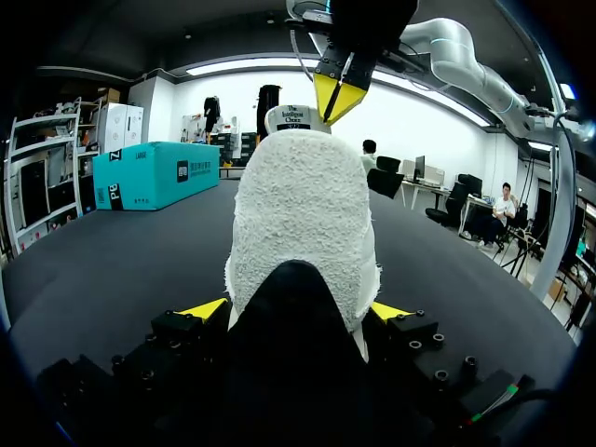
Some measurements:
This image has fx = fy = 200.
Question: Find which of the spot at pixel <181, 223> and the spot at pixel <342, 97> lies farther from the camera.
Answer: the spot at pixel <181, 223>

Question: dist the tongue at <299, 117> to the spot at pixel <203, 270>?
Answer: approximately 6.6 in

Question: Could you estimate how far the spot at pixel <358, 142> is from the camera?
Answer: approximately 114.1 in

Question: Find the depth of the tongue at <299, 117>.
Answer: approximately 5.4 in

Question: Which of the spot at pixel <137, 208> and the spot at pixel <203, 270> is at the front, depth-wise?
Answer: the spot at pixel <203, 270>

